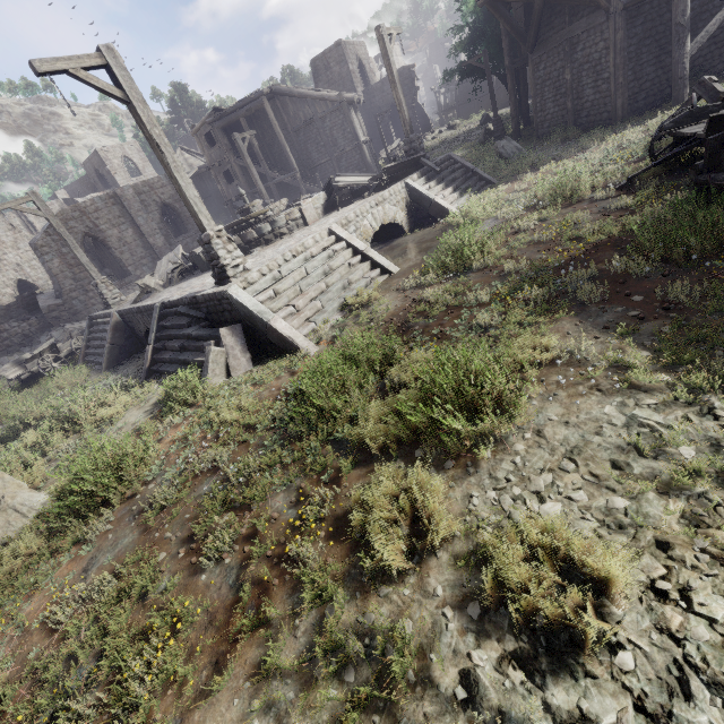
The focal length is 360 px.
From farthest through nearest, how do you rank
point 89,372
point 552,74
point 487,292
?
point 552,74 > point 89,372 > point 487,292

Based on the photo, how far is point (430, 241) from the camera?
432 inches

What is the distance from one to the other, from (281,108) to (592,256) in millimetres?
30307

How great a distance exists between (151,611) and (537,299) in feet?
20.6

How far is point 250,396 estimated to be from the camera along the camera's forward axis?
22.1 feet

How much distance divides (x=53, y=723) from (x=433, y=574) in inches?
135

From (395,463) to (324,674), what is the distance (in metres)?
1.90

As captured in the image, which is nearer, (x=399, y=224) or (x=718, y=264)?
(x=718, y=264)

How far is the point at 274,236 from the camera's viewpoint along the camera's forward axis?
12.7 meters

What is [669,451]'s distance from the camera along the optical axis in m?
2.96

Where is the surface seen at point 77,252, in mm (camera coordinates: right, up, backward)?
(-11427, 4384, -14539)

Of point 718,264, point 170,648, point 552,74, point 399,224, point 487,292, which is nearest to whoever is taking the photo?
point 170,648

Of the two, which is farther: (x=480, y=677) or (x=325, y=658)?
(x=325, y=658)

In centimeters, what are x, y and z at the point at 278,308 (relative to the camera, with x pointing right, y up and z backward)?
(-188, 121, -818)

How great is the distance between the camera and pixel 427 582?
283 centimetres

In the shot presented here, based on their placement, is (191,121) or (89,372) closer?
(89,372)

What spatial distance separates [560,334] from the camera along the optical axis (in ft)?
15.7

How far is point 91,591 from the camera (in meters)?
4.04

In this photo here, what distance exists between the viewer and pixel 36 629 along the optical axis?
3.97 metres

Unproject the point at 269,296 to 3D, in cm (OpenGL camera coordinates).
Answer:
(-211, 149, -827)

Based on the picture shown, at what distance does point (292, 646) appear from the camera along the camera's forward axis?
2.81 meters

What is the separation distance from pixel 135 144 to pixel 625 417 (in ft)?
217

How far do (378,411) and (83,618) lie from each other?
12.5ft
